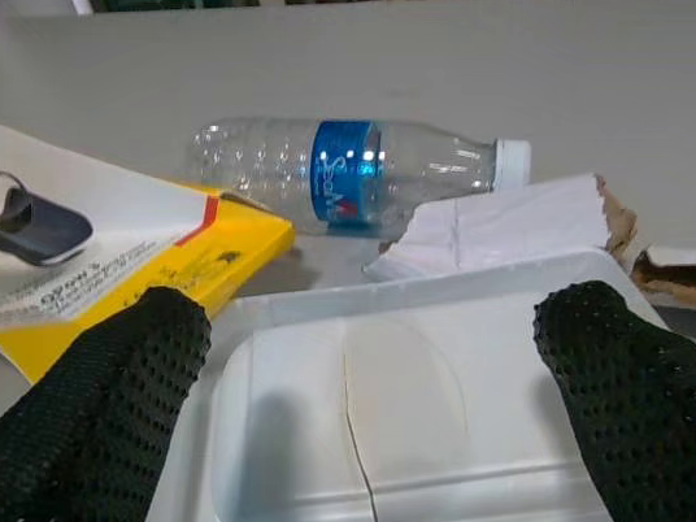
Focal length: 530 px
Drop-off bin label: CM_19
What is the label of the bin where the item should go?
The item should go in the bin labelled CM_19.
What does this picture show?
Two black, textured gripper fingers are over a cracked white foam container, with a clear plastic bottle, a yellow and white box and torn cardboard lying on a pale surface behind it.
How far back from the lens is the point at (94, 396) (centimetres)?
6.3 cm
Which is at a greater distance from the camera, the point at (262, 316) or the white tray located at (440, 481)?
The point at (262, 316)
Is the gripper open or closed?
It is open.
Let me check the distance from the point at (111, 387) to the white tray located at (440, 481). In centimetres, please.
7.8 cm
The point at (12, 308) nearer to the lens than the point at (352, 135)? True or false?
True
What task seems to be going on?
Picking up or sorting waste
